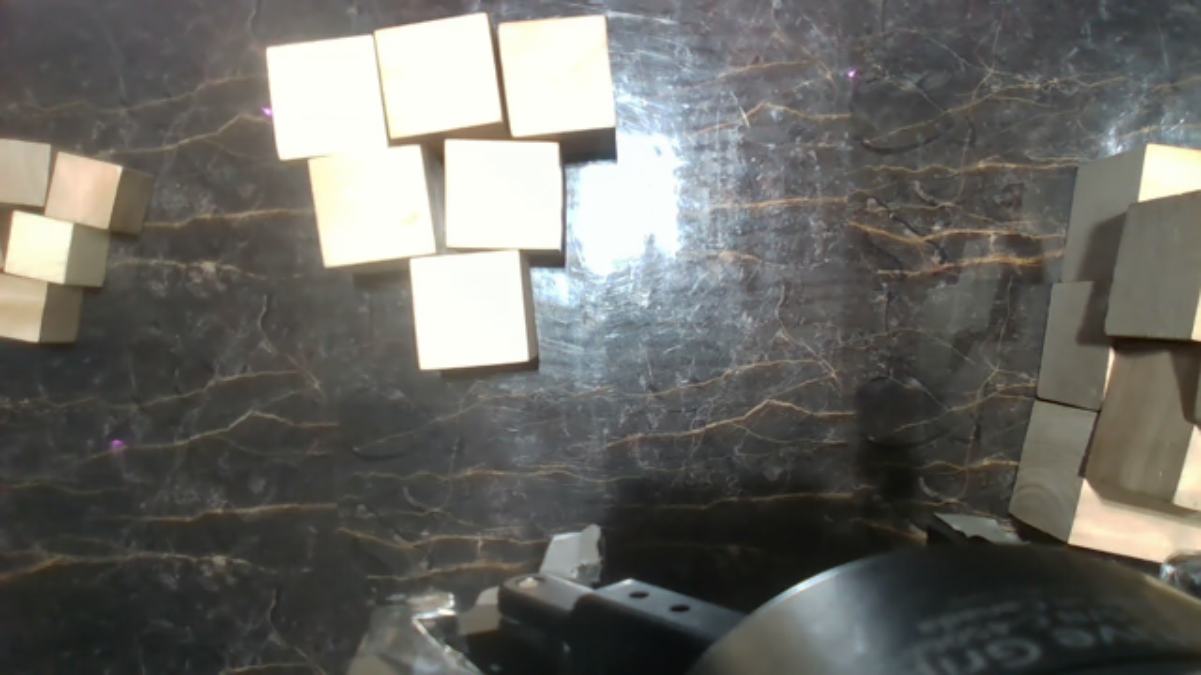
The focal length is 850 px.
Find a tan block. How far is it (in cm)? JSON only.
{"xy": [436, 55], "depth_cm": 37.2}
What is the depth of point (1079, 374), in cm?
38.6
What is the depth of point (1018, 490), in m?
0.420
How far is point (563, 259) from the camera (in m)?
0.423
